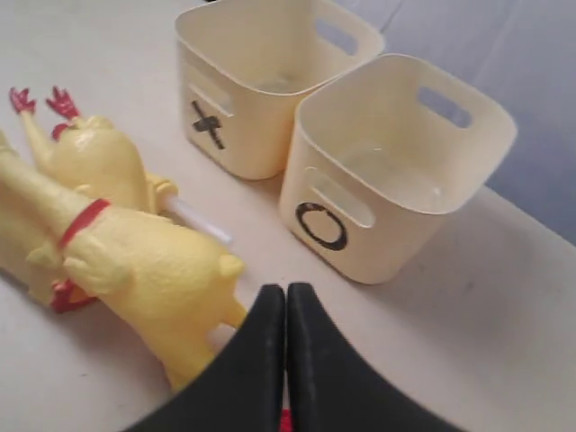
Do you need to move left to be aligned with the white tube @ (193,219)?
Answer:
Yes
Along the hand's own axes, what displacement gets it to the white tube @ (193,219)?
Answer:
Left 3.8 inches, down 4.8 inches, forward 13.7 inches
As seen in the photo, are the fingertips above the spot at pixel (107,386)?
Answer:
Yes
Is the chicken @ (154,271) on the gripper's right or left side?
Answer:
Left
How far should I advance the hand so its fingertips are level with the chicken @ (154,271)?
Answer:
Approx. 6.2 inches
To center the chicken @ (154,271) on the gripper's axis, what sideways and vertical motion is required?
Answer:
Left 3.3 inches, down 3.0 inches
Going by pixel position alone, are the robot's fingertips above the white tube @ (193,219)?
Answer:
No
